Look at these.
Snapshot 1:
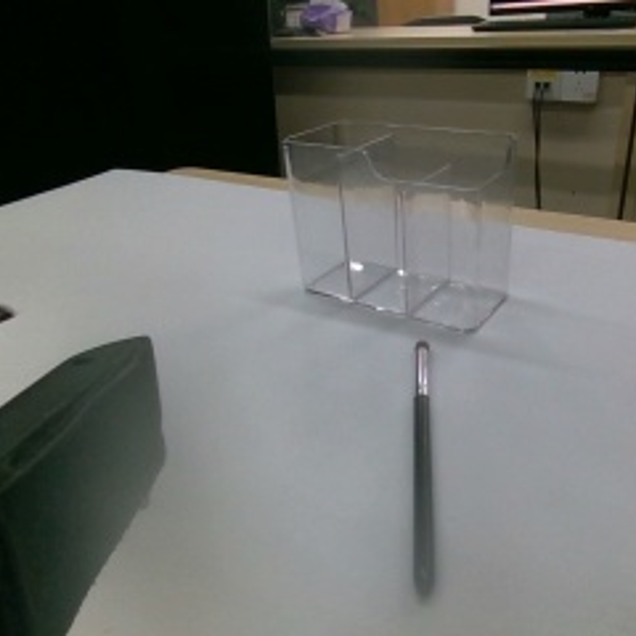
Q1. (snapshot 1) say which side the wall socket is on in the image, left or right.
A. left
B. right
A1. B.

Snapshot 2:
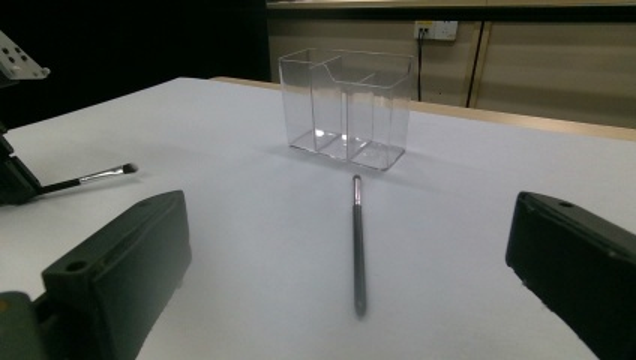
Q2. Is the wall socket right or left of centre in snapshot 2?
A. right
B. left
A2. A.

